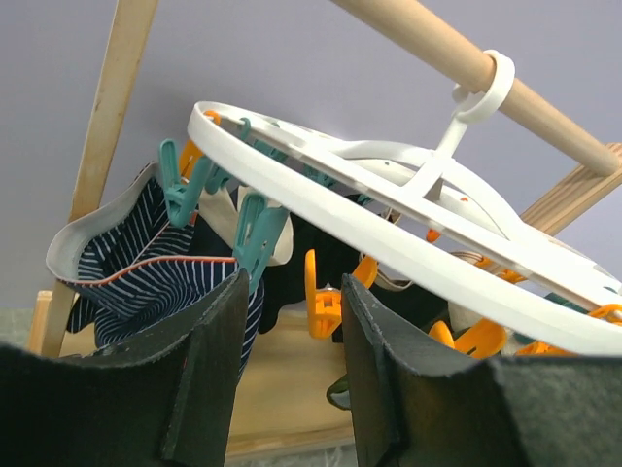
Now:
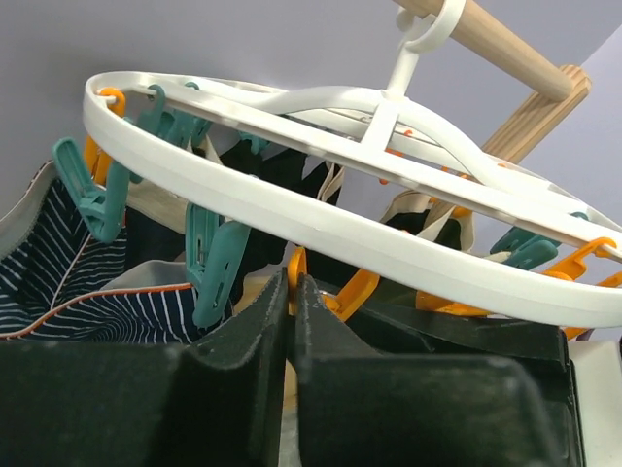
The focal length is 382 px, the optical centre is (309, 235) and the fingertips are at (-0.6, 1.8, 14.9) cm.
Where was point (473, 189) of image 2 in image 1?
[496, 241]
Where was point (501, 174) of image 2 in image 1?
[526, 232]
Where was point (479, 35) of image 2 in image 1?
[525, 110]
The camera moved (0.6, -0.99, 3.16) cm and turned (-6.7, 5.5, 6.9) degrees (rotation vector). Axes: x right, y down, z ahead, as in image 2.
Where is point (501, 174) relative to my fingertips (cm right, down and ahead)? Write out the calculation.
Match in image 1: (526, 232)
Lens distortion: too large to triangulate
Depth ≈ 28.3 cm
Right of the camera = (x - centre x) × depth / focal length = (501 - 309) × 28.3 / 382 = 14.2 cm
Down from the camera = (y - centre y) × depth / focal length = (174 - 235) × 28.3 / 382 = -4.5 cm
From the fingertips = (right, down, depth) - fingertips = (14.2, -4.5, 28.3) - (-0.6, 1.8, 14.9) = (14.8, -6.3, 13.4) cm
Would the fingertips close on that exact spot? no
